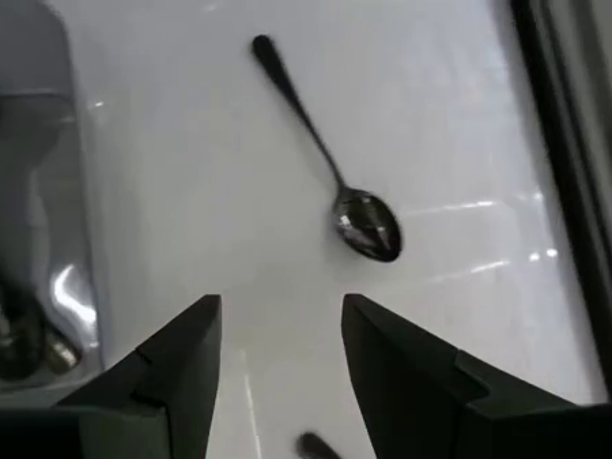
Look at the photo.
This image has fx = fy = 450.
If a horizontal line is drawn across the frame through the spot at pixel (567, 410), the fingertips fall above it.
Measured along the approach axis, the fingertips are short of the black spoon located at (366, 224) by 17.4 cm.
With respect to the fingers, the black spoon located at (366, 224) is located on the right.
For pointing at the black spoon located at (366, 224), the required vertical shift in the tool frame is down.
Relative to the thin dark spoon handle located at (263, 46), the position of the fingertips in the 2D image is lower.
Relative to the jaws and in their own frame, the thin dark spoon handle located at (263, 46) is 0.4 cm to the left, 7.5 cm up and 23.0 cm forward.
